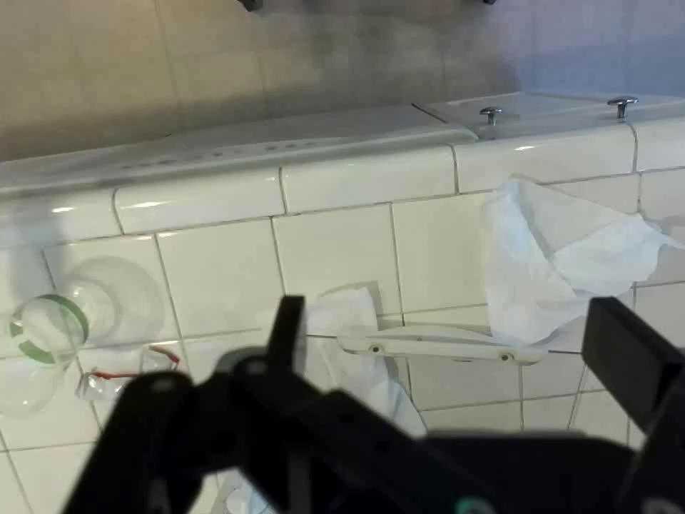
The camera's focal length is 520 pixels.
[request] How far does the camera sit from the worktop located at (334, 250) in millimetres?
[reply] approximately 497 millimeters
[request] As seen in the photo, which lies farther from the camera: the point at (393, 370) or the point at (170, 56)?
[reply] the point at (170, 56)
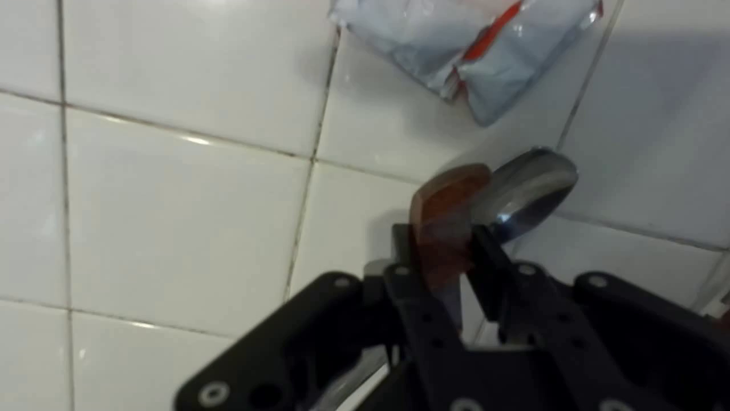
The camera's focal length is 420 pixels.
[request] How far does the camera sit from the crumpled foil packet located at (485, 51) in millimetres?
[reply] approximately 171 millimeters
